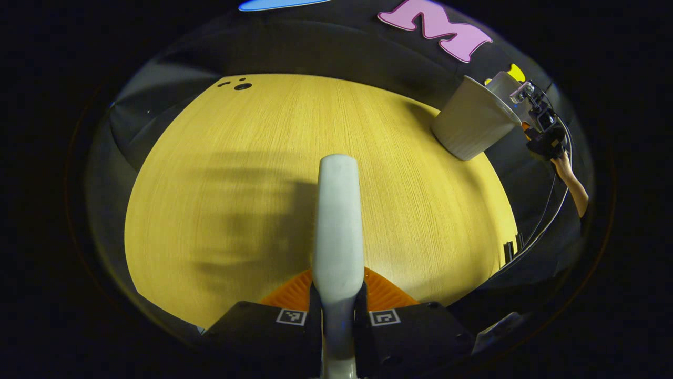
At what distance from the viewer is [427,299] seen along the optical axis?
153mm

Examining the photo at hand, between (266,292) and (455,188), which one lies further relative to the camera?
(455,188)

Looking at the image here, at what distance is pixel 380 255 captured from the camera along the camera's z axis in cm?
17.0

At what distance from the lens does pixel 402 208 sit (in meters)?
0.21

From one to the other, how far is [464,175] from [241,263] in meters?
0.44

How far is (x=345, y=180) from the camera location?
134 millimetres

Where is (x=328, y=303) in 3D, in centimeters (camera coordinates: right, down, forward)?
(-0.5, 8.6, 9.2)

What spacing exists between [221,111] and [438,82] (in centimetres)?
58.4

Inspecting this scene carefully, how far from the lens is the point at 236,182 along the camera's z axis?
0.17m

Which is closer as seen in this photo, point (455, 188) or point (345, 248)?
point (345, 248)

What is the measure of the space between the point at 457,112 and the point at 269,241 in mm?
440

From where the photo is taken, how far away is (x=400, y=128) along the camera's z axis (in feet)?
1.00

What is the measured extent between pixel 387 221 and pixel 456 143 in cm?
29.9

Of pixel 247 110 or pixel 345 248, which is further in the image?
pixel 247 110

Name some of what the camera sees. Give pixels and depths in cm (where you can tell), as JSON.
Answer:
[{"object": "yellow wooden desktop", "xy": [236, 173], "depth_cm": 17.3}, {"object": "dustpan", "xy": [505, 87]}, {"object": "bin", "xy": [470, 123], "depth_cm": 24.7}, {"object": "pale broom handle", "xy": [337, 221], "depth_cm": 11.7}, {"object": "cable", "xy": [538, 225]}]

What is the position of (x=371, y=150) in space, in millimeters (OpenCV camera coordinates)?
(54, -73, 244)

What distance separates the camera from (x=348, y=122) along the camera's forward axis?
266 mm

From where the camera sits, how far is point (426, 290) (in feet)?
0.53
